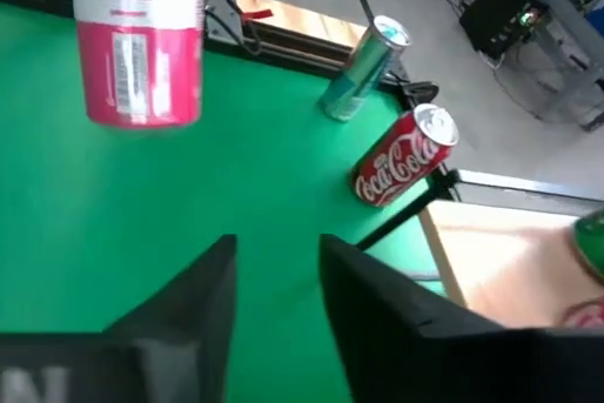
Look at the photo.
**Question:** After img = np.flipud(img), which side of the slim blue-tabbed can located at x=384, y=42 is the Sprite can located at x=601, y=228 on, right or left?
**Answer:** right

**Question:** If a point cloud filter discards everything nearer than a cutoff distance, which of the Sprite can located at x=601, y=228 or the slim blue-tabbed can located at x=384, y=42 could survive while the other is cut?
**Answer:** the slim blue-tabbed can

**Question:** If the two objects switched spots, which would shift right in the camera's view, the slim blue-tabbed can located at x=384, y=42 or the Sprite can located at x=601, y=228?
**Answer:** the slim blue-tabbed can

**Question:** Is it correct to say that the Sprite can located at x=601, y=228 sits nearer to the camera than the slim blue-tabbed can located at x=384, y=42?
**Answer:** yes

